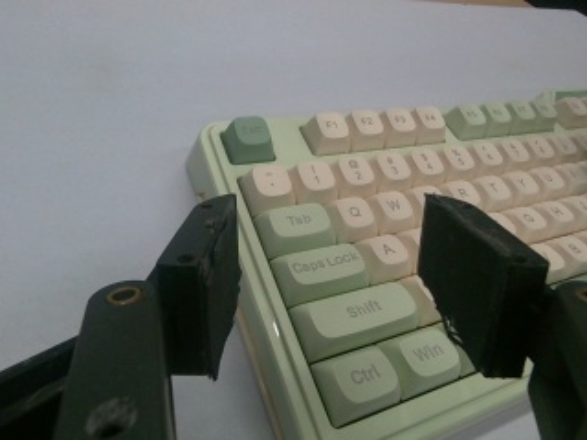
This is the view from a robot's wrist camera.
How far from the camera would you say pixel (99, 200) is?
about 174 millimetres
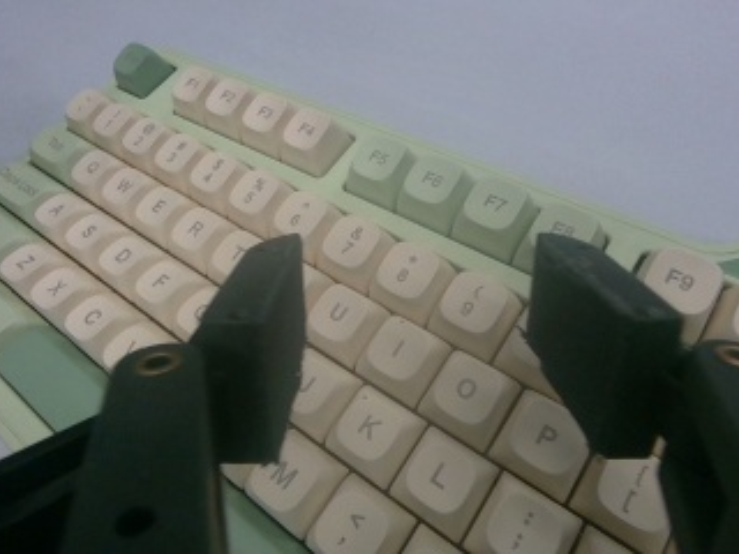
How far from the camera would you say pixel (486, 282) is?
about 122 millimetres
